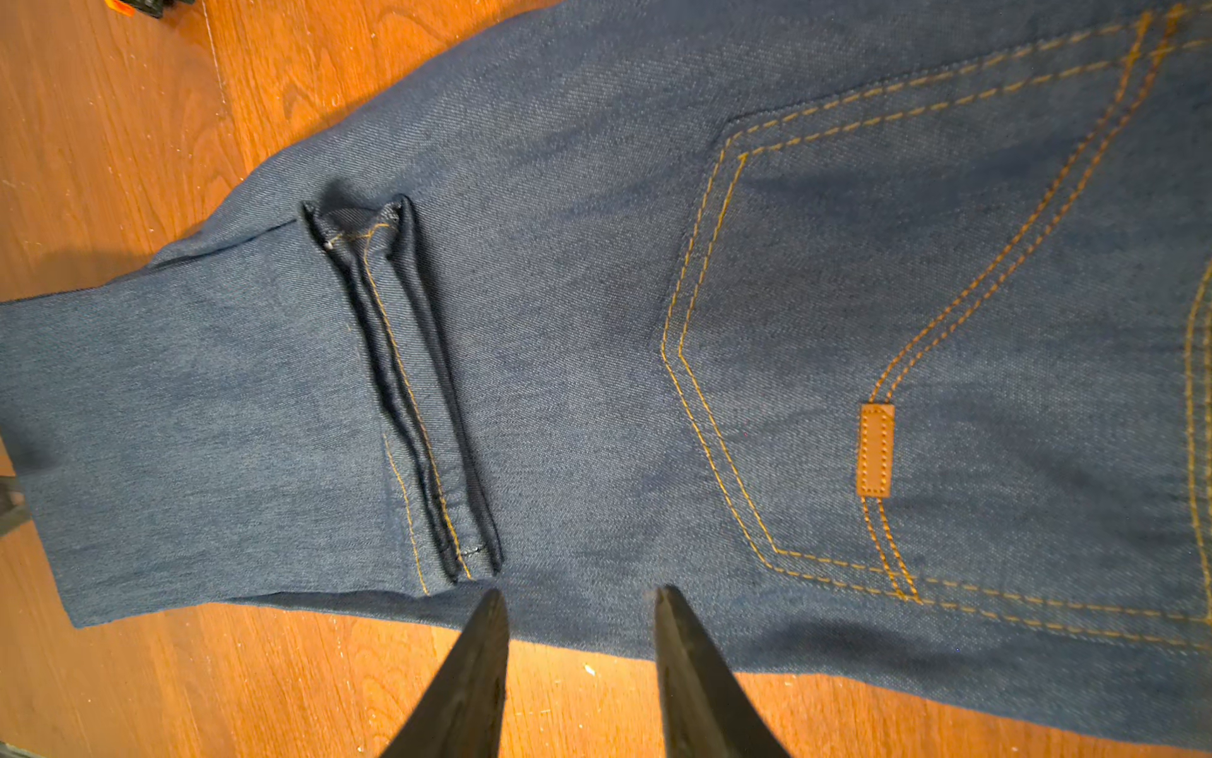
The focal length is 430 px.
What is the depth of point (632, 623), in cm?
17.9
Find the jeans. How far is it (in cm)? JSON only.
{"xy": [734, 301], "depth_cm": 14.3}
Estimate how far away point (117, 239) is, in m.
0.255
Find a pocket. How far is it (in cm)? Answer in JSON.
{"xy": [932, 340], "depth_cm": 12.6}
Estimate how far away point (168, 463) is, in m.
0.249
